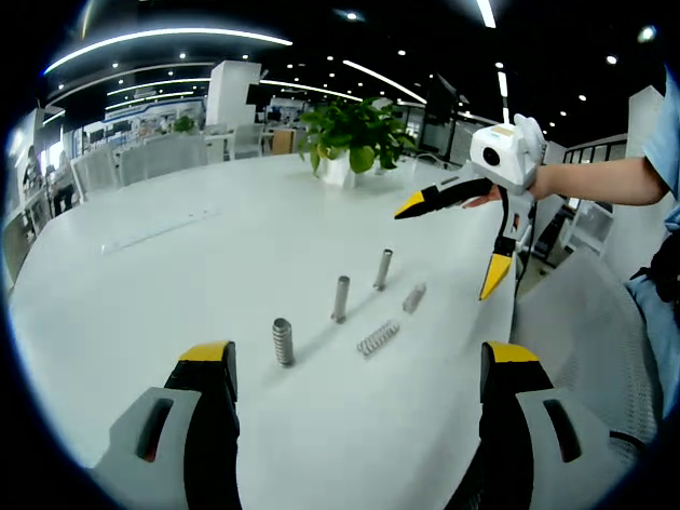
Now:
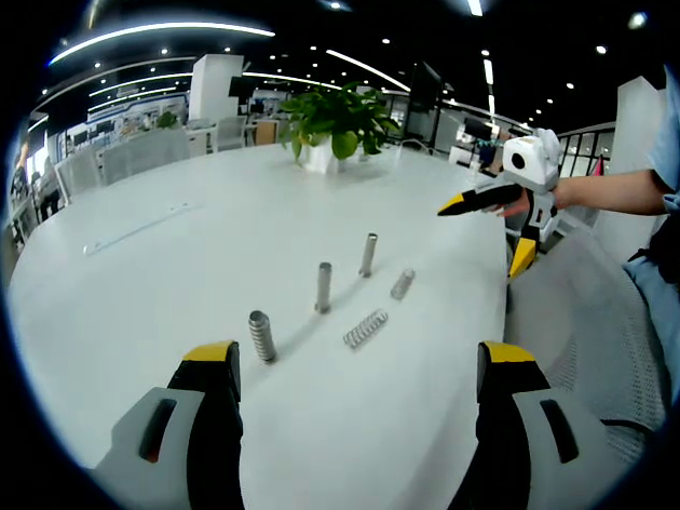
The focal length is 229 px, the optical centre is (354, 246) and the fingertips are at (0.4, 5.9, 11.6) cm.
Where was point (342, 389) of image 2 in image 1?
[354, 393]
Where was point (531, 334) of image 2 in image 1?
[535, 347]
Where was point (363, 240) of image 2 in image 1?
[378, 255]
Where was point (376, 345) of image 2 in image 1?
[387, 354]
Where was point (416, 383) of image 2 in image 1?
[422, 389]
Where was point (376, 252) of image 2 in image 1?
[390, 267]
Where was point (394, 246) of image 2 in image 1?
[408, 262]
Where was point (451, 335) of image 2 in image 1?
[458, 347]
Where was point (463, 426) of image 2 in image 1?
[465, 427]
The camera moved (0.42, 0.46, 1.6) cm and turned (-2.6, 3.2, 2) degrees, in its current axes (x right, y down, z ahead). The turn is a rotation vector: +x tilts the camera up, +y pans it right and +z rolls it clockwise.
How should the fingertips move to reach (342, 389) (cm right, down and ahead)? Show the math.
In image 1: (354, 393)
Lens distortion: too large to triangulate
Depth by eye ≈ 16.0 cm
Right of the camera ≈ -0.9 cm
Down from the camera ≈ 11.6 cm
Offset = (right, down, depth) - fingertips = (-0.9, 11.6, 16.0) - (0.4, 5.9, 11.6) = (-1.3, 5.7, 4.4) cm
Between the fingers? no
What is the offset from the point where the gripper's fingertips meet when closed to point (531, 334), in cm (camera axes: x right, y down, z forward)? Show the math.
In image 1: (535, 347)
Lens distortion: too large to triangulate
Depth by eye ≈ 21.0 cm
Right of the camera ≈ 22.5 cm
Down from the camera ≈ 11.2 cm
Offset = (right, down, depth) - fingertips = (22.5, 11.2, 21.0) - (0.4, 5.9, 11.6) = (22.1, 5.3, 9.4) cm
Between the fingers? no
